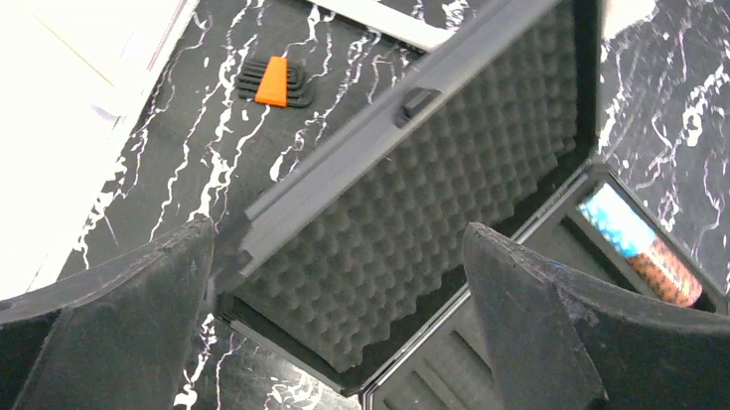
**How much approach distance remains between the fingertips and the case @ [466, 149]? No need to be exact. Answer in a sentence.**
The case @ [466, 149] lies ahead of the gripper tips, along the gripper axis, by 15 cm.

**Sideways move to line up with the case @ [466, 149], please. No need to be exact. Answer in a sentence.**
Taken left-right from the claw, the case @ [466, 149] is located 10 cm right.

